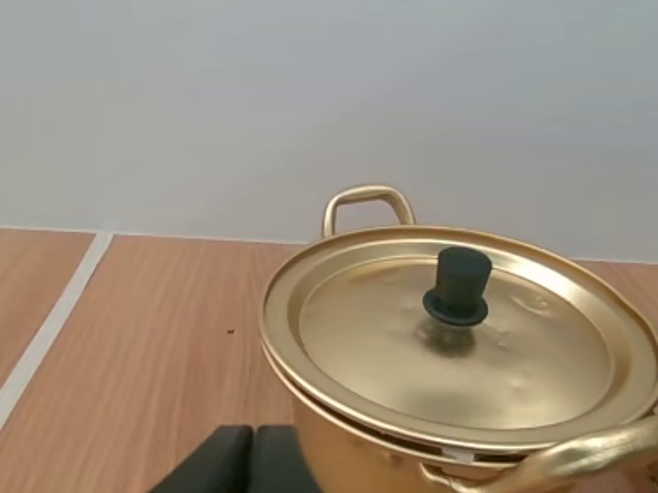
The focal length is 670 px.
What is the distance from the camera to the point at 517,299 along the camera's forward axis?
309 mm

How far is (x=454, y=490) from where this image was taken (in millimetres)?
224

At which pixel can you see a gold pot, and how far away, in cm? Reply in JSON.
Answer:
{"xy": [463, 395], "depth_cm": 24.4}

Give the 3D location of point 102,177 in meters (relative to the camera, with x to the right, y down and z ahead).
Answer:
(-0.161, -0.048, 0.478)

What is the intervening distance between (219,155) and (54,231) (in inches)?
5.53

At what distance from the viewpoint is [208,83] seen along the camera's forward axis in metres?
0.446

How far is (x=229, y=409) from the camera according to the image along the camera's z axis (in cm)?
33.6

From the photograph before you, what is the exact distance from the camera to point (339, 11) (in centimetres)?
42.4

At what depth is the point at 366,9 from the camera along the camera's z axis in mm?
424

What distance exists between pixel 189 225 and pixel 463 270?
0.273 metres

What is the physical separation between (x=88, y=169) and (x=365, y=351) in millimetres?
293

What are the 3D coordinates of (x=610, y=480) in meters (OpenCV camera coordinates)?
(0.133, 0.110, 0.307)

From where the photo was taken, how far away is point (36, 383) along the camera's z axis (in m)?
0.343

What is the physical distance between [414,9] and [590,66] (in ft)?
0.397

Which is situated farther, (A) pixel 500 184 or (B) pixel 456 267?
(A) pixel 500 184

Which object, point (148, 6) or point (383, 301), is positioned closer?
point (383, 301)

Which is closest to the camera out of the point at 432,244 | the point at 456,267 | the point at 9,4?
the point at 456,267

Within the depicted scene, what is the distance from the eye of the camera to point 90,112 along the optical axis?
45.5 cm
